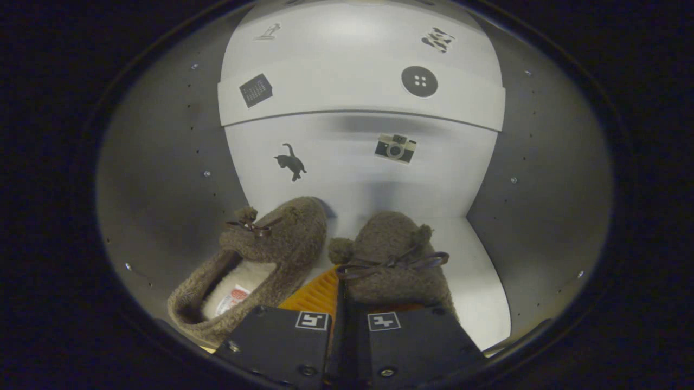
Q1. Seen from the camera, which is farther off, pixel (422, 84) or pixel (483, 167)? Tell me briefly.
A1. That's pixel (483, 167).

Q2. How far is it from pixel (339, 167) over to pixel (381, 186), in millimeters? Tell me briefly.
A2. Around 54 millimetres.

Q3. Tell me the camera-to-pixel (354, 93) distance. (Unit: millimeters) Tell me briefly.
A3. About 132 millimetres from the camera.

